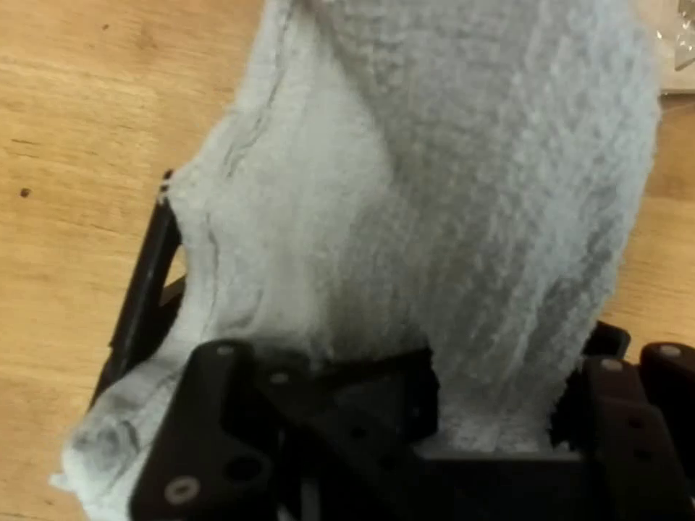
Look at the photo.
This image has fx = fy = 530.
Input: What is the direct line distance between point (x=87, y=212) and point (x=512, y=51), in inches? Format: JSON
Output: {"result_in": 8.7}
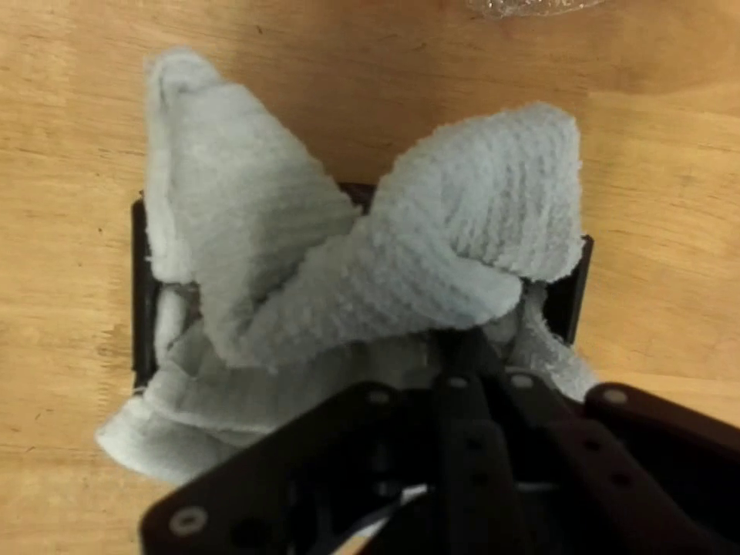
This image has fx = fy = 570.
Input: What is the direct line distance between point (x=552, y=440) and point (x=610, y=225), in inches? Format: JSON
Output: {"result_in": 9.8}
